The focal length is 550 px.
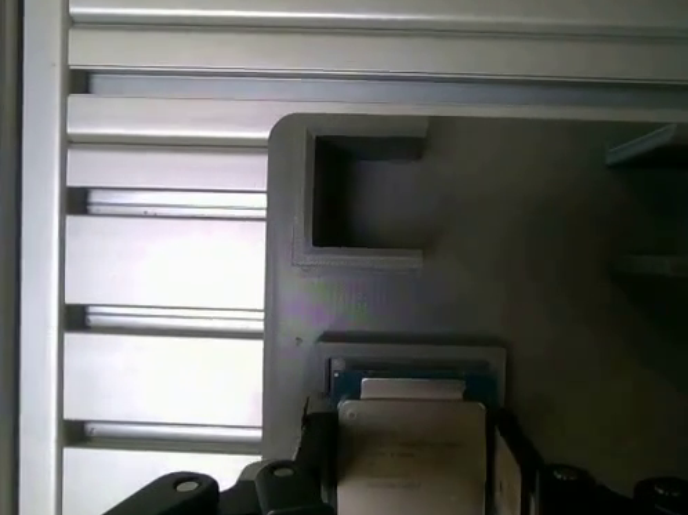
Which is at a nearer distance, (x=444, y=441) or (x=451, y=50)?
(x=444, y=441)

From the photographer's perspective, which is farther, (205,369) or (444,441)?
(205,369)

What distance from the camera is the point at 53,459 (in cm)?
18.9

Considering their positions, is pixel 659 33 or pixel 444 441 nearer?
pixel 444 441

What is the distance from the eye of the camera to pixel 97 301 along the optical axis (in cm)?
18.6

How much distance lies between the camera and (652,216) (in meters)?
0.167

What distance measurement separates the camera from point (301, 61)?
0.180 m

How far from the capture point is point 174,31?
183mm

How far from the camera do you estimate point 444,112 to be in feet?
0.583

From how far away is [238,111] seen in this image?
18.2 centimetres

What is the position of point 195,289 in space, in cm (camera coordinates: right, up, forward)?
(-4.9, -1.1, 18.5)

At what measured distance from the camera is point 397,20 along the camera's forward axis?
0.586 feet

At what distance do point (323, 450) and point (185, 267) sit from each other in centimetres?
8.3

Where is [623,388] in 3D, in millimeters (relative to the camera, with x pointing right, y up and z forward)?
(90, -42, 169)

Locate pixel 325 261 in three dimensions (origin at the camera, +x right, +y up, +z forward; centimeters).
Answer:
(-0.5, -0.1, 13.7)

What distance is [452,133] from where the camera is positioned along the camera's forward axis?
17.2 centimetres

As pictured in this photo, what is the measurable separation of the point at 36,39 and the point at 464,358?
0.175m

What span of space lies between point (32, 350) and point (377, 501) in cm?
12.6

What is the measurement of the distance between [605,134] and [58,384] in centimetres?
19.8

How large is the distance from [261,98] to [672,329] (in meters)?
0.152
